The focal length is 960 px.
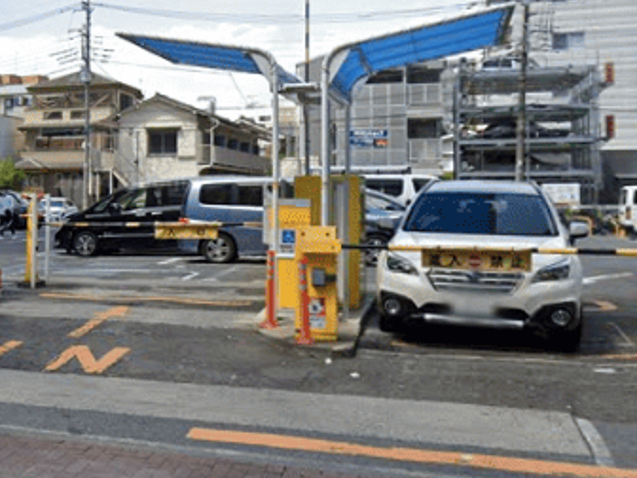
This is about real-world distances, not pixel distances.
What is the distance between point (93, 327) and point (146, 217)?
439 inches

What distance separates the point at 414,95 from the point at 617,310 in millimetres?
40158

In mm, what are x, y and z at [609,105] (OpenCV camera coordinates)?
(14781, -7072, 56249)

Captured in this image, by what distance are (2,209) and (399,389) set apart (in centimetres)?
2921

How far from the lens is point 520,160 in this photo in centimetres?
4026

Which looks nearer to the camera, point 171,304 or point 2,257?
point 171,304

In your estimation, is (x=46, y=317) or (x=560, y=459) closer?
(x=560, y=459)

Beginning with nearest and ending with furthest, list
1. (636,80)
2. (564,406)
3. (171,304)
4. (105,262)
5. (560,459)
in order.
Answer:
(560,459)
(564,406)
(171,304)
(105,262)
(636,80)

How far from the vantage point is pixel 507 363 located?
9.80m

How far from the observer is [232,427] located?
697 centimetres

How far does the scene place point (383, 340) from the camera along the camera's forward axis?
10.9m

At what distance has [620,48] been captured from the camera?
56674 mm

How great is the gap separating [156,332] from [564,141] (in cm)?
3975

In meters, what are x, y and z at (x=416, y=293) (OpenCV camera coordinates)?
(0.92, 0.55, 10.23)

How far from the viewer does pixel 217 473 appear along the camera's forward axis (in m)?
5.75

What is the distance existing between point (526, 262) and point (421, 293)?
102 centimetres

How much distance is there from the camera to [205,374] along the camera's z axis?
29.3 ft

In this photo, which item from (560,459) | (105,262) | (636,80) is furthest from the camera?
(636,80)

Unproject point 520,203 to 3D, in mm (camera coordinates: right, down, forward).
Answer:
(2134, -386, 11539)

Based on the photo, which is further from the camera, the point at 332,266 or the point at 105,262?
the point at 105,262

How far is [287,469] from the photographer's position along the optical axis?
19.5ft

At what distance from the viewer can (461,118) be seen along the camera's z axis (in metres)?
48.6

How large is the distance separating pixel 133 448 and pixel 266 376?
2.78 meters
